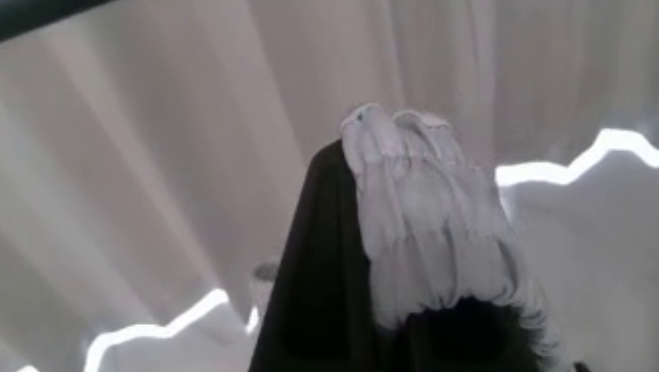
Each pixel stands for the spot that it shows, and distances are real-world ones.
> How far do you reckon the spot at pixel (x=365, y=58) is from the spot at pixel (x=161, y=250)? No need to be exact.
about 2 ft
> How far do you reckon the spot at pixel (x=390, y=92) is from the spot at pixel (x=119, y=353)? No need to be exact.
about 3 ft
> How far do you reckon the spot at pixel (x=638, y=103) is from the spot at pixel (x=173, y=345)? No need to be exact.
about 4 ft
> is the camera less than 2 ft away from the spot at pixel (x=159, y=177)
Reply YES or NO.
NO
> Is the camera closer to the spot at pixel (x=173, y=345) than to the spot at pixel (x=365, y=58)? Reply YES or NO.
NO
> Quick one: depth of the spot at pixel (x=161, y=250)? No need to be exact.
about 4 ft
